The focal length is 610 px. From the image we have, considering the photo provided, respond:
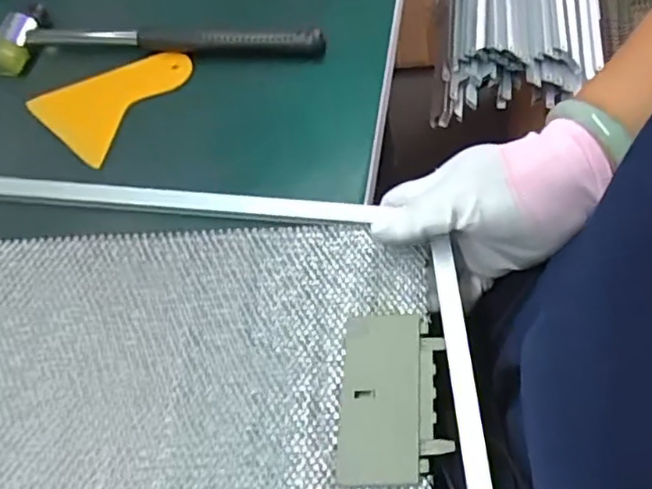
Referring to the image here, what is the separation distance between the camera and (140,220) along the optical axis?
1.382 ft

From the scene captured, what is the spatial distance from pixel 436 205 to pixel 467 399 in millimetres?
114

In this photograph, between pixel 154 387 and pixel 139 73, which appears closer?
pixel 154 387

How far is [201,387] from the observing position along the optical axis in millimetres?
358

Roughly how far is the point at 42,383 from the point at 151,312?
0.211 feet

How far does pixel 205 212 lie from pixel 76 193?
8.6 cm

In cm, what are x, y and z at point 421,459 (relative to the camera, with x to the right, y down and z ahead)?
(4.9, 10.5, 30.9)

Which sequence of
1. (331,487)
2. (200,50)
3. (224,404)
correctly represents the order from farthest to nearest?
(200,50)
(224,404)
(331,487)

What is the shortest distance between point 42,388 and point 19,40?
267 mm

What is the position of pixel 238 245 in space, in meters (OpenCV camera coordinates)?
(-0.048, -0.001, 0.386)

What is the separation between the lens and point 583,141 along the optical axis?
303 millimetres

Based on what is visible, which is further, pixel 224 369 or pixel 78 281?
pixel 78 281

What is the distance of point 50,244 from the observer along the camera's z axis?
409mm

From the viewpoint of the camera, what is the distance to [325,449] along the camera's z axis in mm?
327

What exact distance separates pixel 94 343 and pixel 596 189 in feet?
0.959

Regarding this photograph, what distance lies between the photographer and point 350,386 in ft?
1.101

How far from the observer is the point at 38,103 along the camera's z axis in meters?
0.475

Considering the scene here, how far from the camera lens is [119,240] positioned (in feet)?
1.313

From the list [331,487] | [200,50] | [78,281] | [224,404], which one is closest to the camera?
[331,487]

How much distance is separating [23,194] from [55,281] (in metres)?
0.070

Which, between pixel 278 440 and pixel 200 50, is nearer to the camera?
pixel 278 440

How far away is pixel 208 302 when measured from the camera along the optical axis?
377 mm

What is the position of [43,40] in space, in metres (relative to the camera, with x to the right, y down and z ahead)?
(-0.203, -0.153, 0.491)
